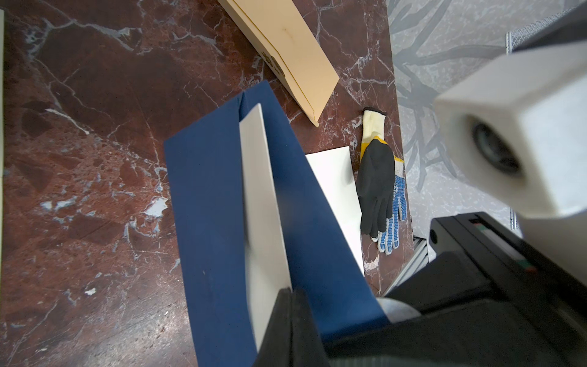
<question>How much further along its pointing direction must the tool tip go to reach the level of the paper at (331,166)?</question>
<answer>27.3 cm from the fingertips.</answer>
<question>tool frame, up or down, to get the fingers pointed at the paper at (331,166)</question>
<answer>Move down.</answer>
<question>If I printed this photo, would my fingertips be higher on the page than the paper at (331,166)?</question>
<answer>No.</answer>
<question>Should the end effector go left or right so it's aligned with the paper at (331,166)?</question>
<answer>Right.</answer>
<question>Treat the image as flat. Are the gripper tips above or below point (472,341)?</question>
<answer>In the image, the gripper tips are above point (472,341).</answer>
